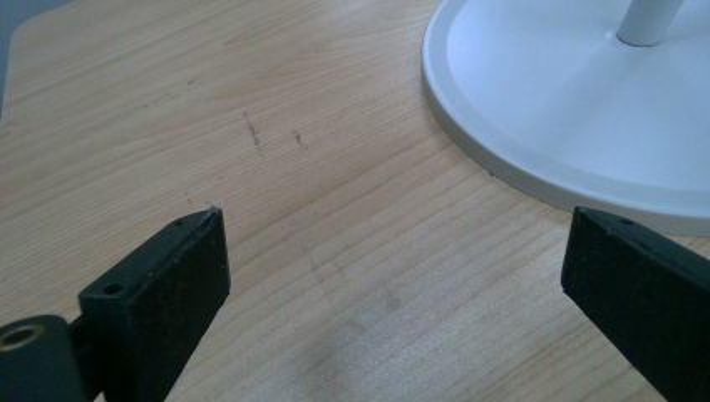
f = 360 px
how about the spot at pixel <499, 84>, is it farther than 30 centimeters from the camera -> no
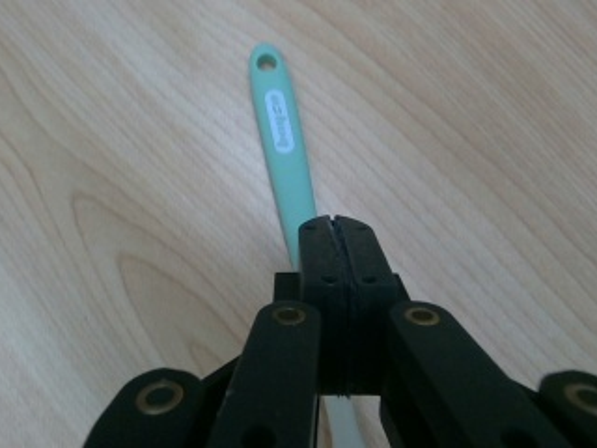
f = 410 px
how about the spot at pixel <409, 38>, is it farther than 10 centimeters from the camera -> yes
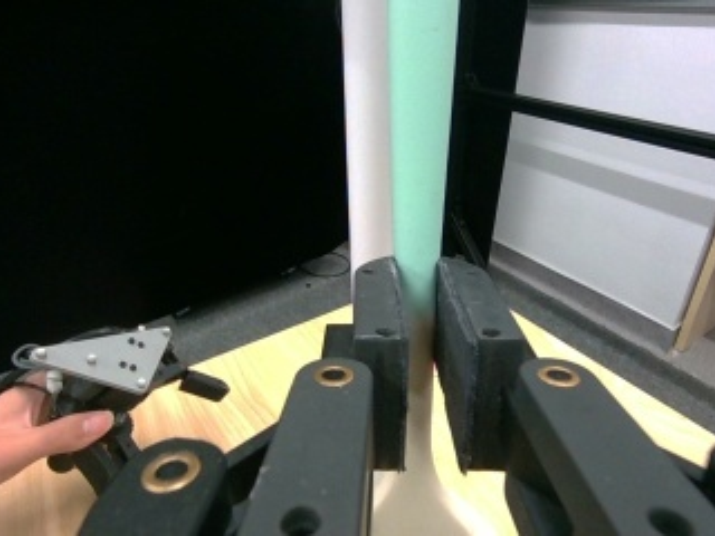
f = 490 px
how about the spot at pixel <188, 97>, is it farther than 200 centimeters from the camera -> no
